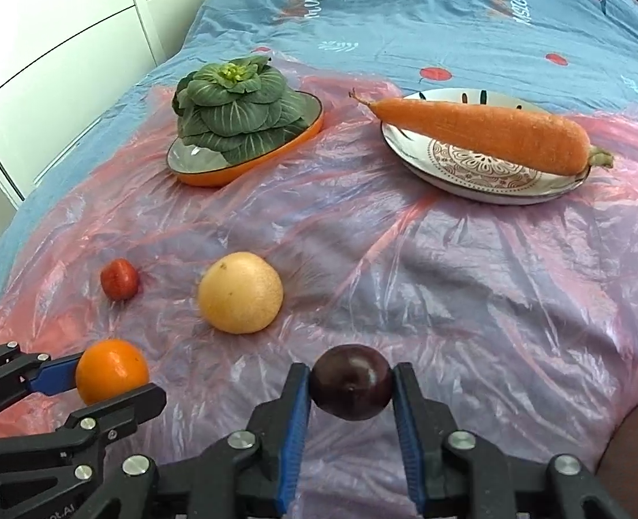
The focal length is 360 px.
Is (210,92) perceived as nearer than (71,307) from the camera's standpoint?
No

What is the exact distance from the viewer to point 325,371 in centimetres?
10.7

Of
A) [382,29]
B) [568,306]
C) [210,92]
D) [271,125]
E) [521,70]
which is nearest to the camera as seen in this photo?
[568,306]

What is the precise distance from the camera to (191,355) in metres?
0.202

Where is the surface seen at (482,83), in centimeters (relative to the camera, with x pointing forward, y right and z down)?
(36.7, 19.6, -22.2)

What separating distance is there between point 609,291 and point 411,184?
0.531 feet

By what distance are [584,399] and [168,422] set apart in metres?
0.227

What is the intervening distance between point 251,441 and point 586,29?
3.427 feet

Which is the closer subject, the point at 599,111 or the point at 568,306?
the point at 568,306

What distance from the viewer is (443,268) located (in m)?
0.196

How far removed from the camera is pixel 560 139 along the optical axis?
213 millimetres

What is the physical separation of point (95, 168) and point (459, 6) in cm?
80.6

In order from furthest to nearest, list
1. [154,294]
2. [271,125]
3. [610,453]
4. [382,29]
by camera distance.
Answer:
1. [382,29]
2. [271,125]
3. [154,294]
4. [610,453]

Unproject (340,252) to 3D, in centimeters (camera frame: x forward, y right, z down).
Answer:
(22.6, 1.3, -0.4)

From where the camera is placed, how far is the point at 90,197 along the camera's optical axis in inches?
14.02

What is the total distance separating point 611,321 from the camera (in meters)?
0.145

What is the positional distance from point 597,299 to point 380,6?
32.68 inches

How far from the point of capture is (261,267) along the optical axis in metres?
0.208

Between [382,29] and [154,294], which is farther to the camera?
[382,29]

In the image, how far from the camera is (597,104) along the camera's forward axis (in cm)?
31.3

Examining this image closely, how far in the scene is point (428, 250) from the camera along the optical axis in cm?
20.8

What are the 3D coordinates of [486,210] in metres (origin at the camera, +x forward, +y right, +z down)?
(0.226, 0.116, -0.036)

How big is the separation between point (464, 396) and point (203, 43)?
991mm
